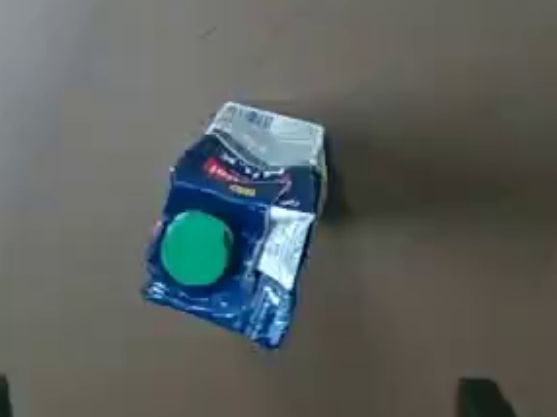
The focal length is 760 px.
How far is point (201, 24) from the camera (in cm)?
52.1
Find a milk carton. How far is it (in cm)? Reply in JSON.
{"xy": [238, 228], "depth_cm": 34.3}
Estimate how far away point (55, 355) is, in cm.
56.3
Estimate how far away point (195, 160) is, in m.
0.379
